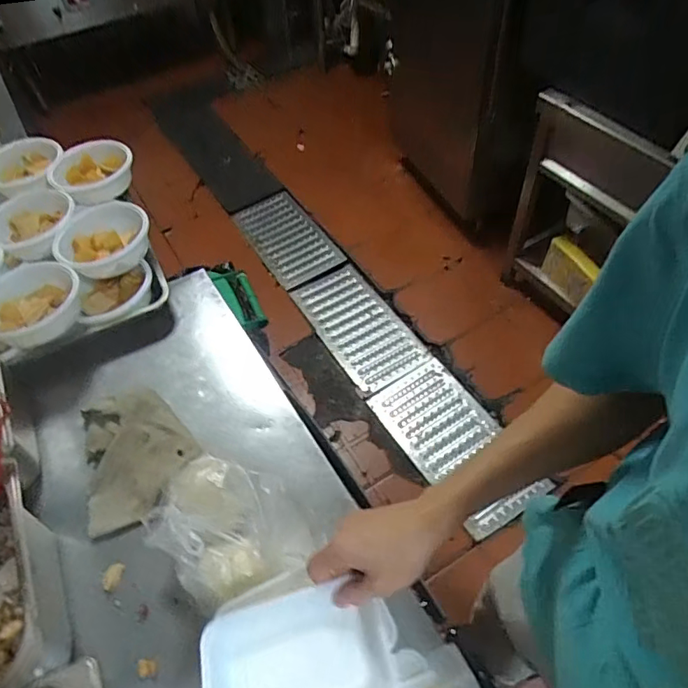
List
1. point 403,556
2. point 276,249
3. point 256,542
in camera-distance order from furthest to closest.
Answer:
point 276,249 → point 256,542 → point 403,556

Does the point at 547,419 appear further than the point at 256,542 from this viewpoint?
No

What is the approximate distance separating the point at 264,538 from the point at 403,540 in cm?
24.6

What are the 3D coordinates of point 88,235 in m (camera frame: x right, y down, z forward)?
(-0.492, -0.208, 0.997)

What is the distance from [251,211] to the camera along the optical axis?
2.412 meters

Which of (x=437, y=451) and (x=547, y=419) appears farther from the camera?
(x=437, y=451)

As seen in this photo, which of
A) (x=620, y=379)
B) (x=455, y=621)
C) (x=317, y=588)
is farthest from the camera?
(x=455, y=621)

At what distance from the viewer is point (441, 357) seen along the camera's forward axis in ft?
5.864

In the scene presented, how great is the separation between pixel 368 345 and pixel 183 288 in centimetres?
96.9

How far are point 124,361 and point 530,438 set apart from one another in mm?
713

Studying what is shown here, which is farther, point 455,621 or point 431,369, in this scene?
point 431,369

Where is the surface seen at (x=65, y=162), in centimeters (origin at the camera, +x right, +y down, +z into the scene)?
(-61.6, -40.1, 114.5)

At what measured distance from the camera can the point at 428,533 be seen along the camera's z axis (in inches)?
17.80

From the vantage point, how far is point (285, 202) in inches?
97.71

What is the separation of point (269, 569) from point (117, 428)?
34.7 cm

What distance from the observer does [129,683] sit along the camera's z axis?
24.41 inches

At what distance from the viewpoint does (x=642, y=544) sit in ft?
1.054

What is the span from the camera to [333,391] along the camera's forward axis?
178.4 cm

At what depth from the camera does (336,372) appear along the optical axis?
1844 millimetres

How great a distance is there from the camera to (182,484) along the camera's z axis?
0.655 meters

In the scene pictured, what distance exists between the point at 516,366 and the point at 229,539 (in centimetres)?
127.1

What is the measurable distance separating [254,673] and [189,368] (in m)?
0.526

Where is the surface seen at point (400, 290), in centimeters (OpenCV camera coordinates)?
(22.2, -21.1, 204.7)
